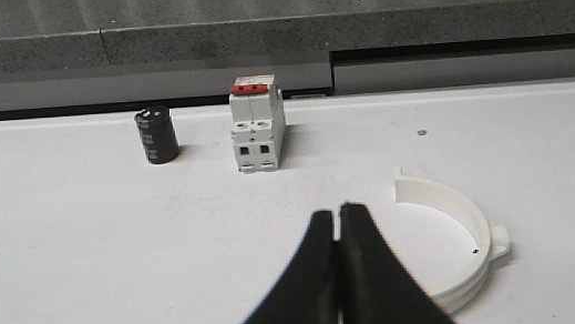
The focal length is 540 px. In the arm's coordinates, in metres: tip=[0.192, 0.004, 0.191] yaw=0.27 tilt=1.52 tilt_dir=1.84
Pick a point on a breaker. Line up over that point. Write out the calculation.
Breaker: at (255, 97)
Spot straight below the gripper: below the image
Gap right in the image ≈ -0.081 m
Gap up in the image ≈ 0.331 m
Image right, in the arm's axes = (cos(yaw), sin(yaw)) = (cos(0.27), sin(0.27)) = (0.964, 0.267)
Image up, in the arm's axes = (-sin(yaw), cos(yaw)) = (-0.267, 0.964)
Move = gap right × image right + gap up × image up = -0.081 × (0.964, 0.267) + 0.331 × (-0.267, 0.964) = (-0.166, 0.297) m
New position = tip + move = (0.192, 0.004) + (-0.166, 0.297) = (0.026, 0.301) m
Length of the move = √((-0.166)² + 0.297²) = 0.340 m
Already lined up (within 0.02 m)? 0.340 ≥ 0.02, so no
